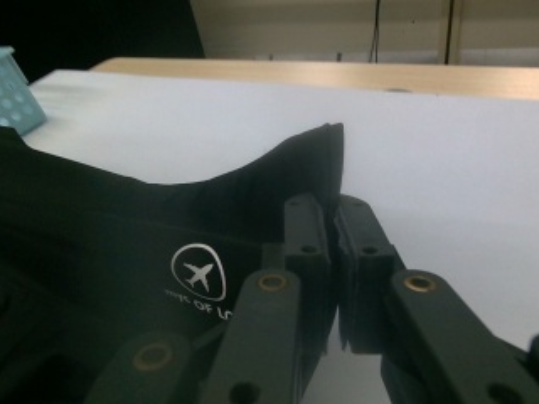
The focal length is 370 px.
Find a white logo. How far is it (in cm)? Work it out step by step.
Position in the image: (201, 280)
Endpoints: (197, 244), (197, 295)
Apparent size = 295 - 244 = 51 px
True size ~ 2.1 cm
Distance = focal length * true size / apparent size = 370 * 2.1 / 51 = 15.2 cm
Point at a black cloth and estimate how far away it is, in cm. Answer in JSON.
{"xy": [24, 327], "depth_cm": 19.7}
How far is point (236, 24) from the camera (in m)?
1.525
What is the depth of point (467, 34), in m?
1.233
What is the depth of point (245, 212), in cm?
13.8
